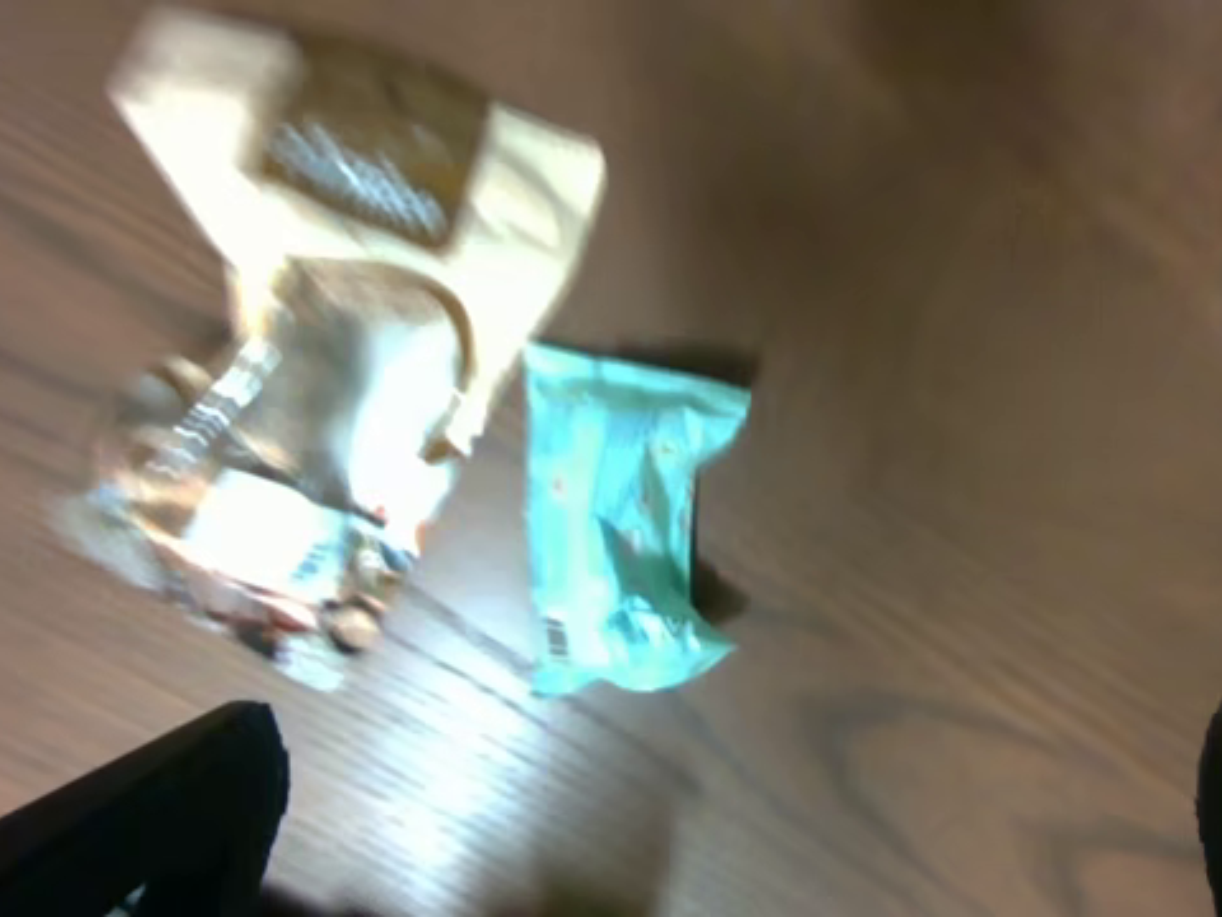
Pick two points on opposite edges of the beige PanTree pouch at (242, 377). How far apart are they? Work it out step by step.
True span ≈ 20.8 cm
Edges: (140, 582), (401, 60)
Apparent span = √((401 - 140)² + (582 - 60)²) = 584 px
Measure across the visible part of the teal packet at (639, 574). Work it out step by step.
True span ≈ 11.8 cm
Edges: (636, 366), (641, 689)
Apparent span = √((641 - 636)² + (689 - 366)²) = 323 px
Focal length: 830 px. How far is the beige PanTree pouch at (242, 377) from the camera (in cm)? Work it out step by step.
Distance = focal length · true span / apparent span = 830 · 20.8 / 584 = 29.6 cm
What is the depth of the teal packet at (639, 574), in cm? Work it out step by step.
Distance = focal length · true span / apparent span = 830 · 11.8 / 323 = 30.3 cm
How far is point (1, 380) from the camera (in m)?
0.314
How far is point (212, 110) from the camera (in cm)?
26.5
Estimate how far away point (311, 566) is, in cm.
30.4
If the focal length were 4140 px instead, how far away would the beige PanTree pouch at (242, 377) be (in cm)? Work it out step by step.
Distance = focal length · true span / apparent span = 4140 · 20.8 / 584 = 147.5 cm
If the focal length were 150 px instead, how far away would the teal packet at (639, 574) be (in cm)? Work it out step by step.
Distance = focal length · true span / apparent span = 150 · 11.8 / 323 = 5.5 cm
